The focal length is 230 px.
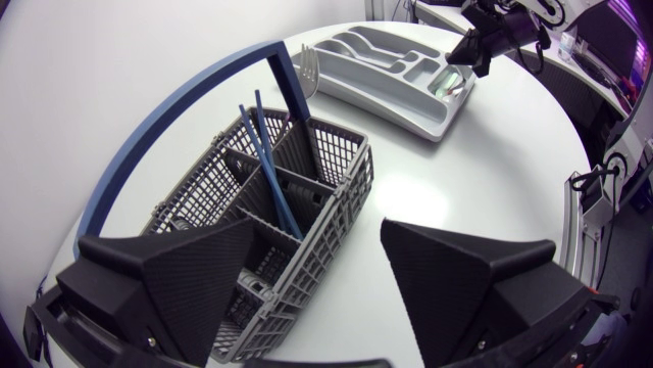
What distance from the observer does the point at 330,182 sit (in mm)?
282

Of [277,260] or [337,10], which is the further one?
[337,10]

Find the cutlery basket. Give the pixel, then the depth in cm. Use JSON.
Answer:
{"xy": [332, 153], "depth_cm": 24.2}

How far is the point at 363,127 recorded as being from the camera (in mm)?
377

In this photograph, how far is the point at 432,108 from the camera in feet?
1.177

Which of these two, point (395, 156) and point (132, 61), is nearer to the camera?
point (395, 156)

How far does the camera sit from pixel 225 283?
0.265 ft

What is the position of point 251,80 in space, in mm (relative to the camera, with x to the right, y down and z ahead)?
(-168, -222, 549)

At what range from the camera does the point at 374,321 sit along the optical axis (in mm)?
200

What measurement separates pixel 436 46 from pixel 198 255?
730 mm

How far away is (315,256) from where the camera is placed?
0.165m

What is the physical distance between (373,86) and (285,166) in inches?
11.50

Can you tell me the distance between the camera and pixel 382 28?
0.669 metres

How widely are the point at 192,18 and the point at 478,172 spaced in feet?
2.407

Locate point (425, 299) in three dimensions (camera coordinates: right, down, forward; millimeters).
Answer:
(40, 49, 69)

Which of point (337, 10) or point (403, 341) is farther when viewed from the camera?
point (337, 10)

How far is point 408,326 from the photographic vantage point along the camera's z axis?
18.9cm

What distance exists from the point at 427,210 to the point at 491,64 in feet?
1.727
